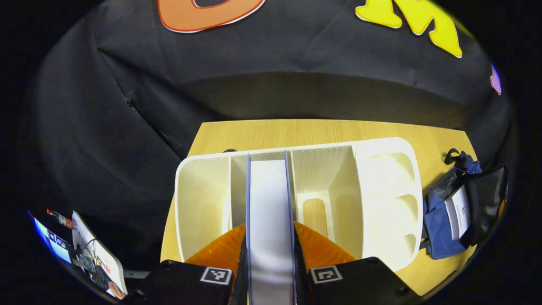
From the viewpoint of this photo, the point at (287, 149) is 21.3 cm away.
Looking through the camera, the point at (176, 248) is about 30.1 cm away.
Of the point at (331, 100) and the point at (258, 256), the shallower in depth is the point at (258, 256).
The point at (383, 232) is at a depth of 16.4 cm.
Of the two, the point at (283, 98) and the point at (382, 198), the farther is the point at (283, 98).
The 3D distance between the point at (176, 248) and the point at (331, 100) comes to 60.4 cm.
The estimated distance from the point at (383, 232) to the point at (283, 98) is 41.7 cm.
